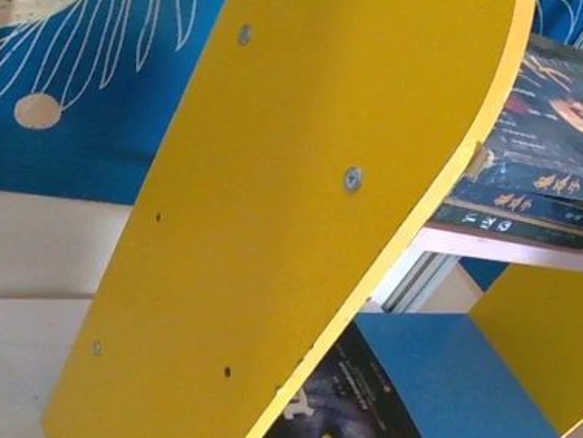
proximity winner the shelf at (x=297, y=219) vs the spot at (x=531, y=437): shelf at (x=297, y=219)
sensor-to-spot at (x=432, y=434) distance (cm): 56.1
the spot at (x=263, y=56) z-depth (cm): 33.1
closer: the spot at (x=101, y=223) or the spot at (x=323, y=36): spot at (x=323, y=36)
3D dist the spot at (x=116, y=61) to the shelf at (x=297, y=219) (cm): 32.2
